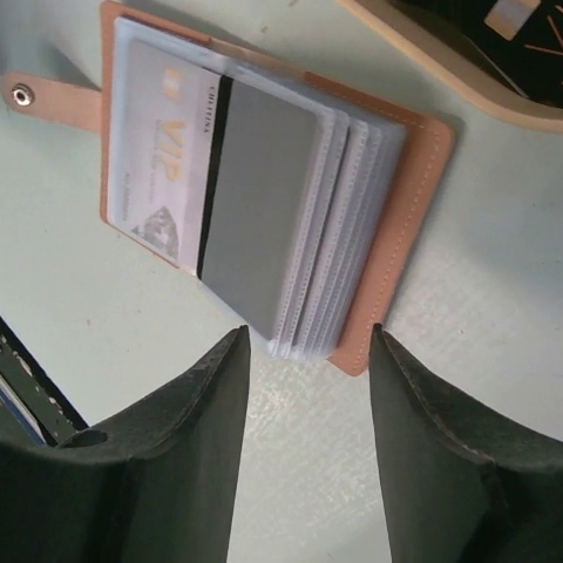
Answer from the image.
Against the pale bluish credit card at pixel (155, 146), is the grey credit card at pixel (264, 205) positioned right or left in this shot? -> right
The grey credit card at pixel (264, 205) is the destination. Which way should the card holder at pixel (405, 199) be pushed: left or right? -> left
